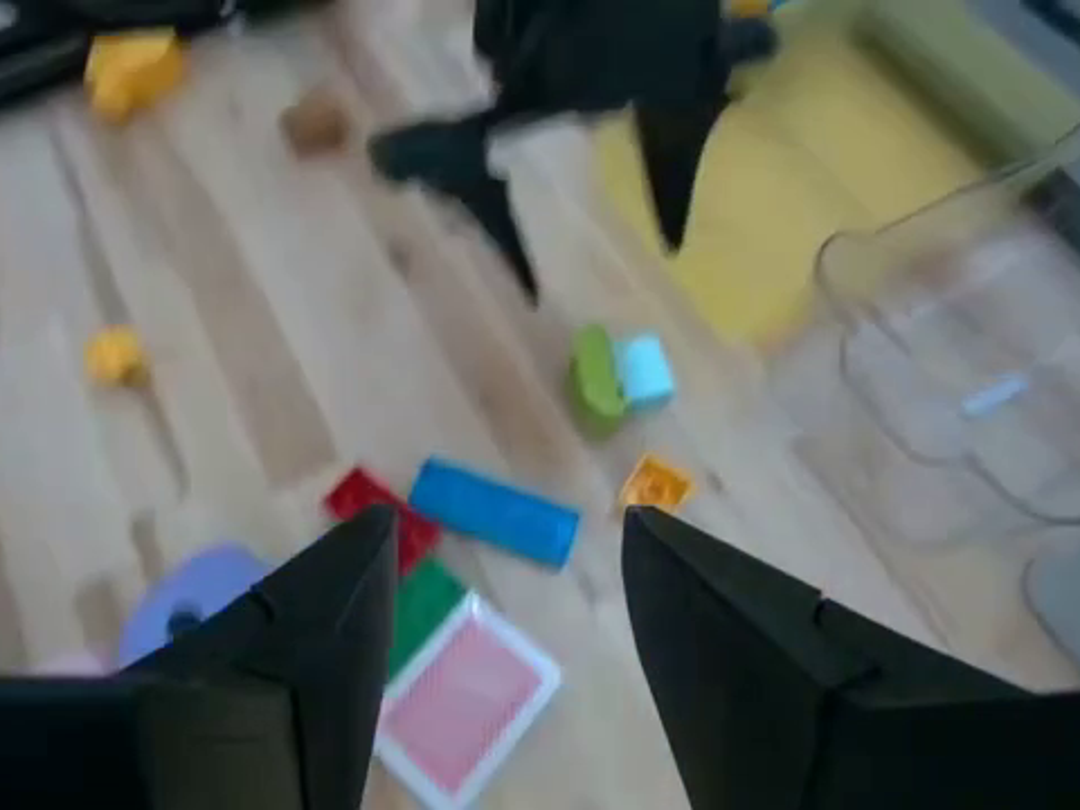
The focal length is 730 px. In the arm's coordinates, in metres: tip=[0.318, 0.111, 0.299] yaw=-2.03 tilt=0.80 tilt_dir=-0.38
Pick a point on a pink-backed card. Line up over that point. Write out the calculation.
Pink-backed card: at (466, 698)
Where the gripper would land: (513, 687)
Offset right in the picture ≈ -0.024 m
Offset up in the picture ≈ -0.005 m
Picture right, in the arm's axes = (cos(yaw), sin(yaw)) = (cos(-2.03), sin(-2.03)) = (-0.443, -0.896)
Picture up, in the arm's axes = (-sin(yaw), cos(yaw)) = (0.896, -0.443)
Move = offset right * picture right + offset up * picture up = -0.024 * (-0.443, -0.896) + (-0.005) * (0.896, -0.443) = (0.006, 0.024) m
New position = tip + move = (0.318, 0.111) + (0.006, 0.024) = (0.324, 0.135) m
Distance to move = sqrt(0.006^2 + 0.024^2) = 0.025 m
Lined up already (within 0.02 m)? 0.025 >= 0.02, so no
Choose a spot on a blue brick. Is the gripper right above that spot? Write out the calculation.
Blue brick: at (460, 498)
Where the gripper would land: (513, 687)
Offset right in the picture ≈ -0.028 m
Offset up in the picture ≈ 0.103 m
Picture right, in the arm's axes = (cos(yaw), sin(yaw)) = (cos(-2.03), sin(-2.03)) = (-0.443, -0.896)
Picture up, in the arm's axes = (-sin(yaw), cos(yaw)) = (0.896, -0.443)
Move = offset right * picture right + offset up * picture up = -0.028 * (-0.443, -0.896) + 0.103 * (0.896, -0.443) = (0.105, -0.021) m
New position = tip + move = (0.318, 0.111) + (0.105, -0.021) = (0.423, 0.090) m
Distance to move = sqrt(0.105^2 + (-0.021)^2) = 0.107 m
Lined up (within 0.02 m)? 0.107 >= 0.02, so no
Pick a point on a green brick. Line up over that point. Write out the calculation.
Green brick: at (430, 592)
Where the gripper would land: (513, 687)
Offset right in the picture ≈ -0.043 m
Offset up in the picture ≈ 0.048 m
Picture right, in the arm's axes = (cos(yaw), sin(yaw)) = (cos(-2.03), sin(-2.03)) = (-0.443, -0.896)
Picture up, in the arm's axes = (-sin(yaw), cos(yaw)) = (0.896, -0.443)
Move = offset right * picture right + offset up * picture up = -0.043 * (-0.443, -0.896) + 0.048 * (0.896, -0.443) = (0.062, 0.017) m
New position = tip + move = (0.318, 0.111) + (0.062, 0.017) = (0.380, 0.128) m
Distance to move = sqrt(0.062^2 + 0.017^2) = 0.064 m
Lined up already (within 0.02 m)? 0.064 >= 0.02, so no
